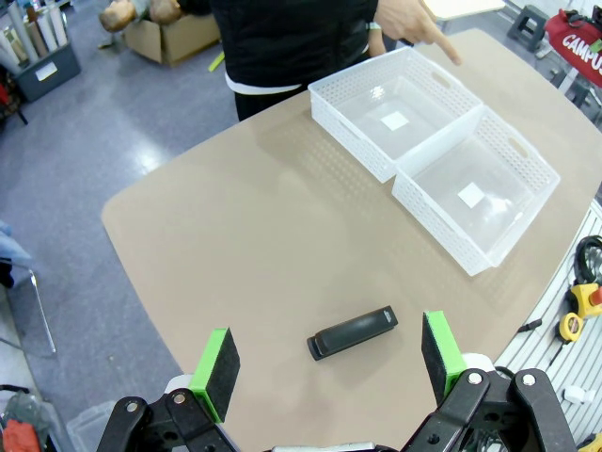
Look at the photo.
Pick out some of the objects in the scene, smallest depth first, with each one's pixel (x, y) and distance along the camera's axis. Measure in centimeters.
- white plastic basket: [478, 186]; 57.8 cm
- white plastic basket: [384, 108]; 65.1 cm
- clear plastic container: [85, 431]; 105.9 cm
- cardboard box: [173, 43]; 189.8 cm
- dark gray storage bin: [61, 65]; 191.6 cm
- black step stool: [521, 30]; 243.4 cm

